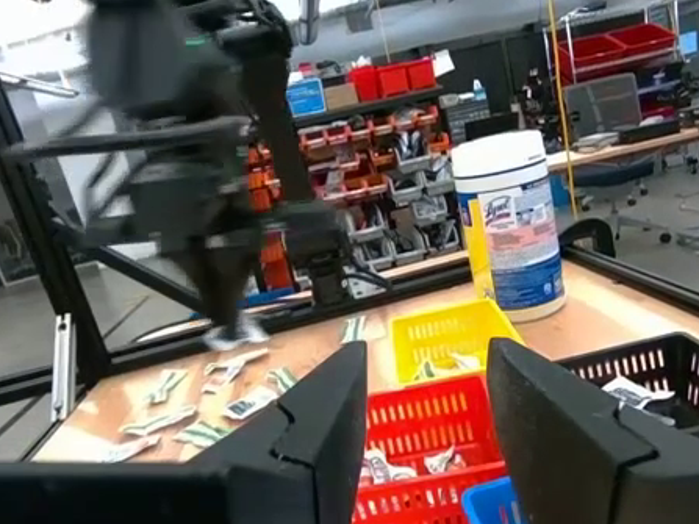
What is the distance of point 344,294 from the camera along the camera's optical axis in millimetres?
761

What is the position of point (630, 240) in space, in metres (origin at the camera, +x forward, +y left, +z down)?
(3.153, -1.805, -0.141)

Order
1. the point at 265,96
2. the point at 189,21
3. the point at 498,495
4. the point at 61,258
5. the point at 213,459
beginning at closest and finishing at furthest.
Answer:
the point at 213,459 → the point at 498,495 → the point at 189,21 → the point at 265,96 → the point at 61,258

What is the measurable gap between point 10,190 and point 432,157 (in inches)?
70.88

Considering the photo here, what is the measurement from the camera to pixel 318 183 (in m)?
2.395

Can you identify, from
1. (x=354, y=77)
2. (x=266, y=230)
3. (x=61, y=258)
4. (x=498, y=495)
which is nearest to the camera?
(x=498, y=495)

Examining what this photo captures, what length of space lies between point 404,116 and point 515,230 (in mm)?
1805

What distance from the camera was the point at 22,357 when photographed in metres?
3.015

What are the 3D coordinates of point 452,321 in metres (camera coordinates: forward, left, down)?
(0.524, -0.108, 0.062)

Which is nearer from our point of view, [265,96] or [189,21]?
[189,21]

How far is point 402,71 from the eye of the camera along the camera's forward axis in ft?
7.304

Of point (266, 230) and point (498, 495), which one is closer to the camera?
point (498, 495)

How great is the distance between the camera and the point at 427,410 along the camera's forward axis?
1.281 ft

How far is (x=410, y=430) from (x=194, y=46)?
1.010 feet

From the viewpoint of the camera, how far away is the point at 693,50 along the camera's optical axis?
164.43 inches

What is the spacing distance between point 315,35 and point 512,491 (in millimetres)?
4469

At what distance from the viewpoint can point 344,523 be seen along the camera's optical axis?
78mm

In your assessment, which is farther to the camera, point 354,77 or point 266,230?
point 354,77

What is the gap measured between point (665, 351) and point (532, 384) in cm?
35.4

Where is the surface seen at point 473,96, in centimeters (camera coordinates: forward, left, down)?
(429.0, -105.5, -140.7)

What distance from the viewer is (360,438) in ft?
0.296

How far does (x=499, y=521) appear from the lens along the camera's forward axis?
10.24 inches

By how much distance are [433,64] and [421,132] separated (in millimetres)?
297
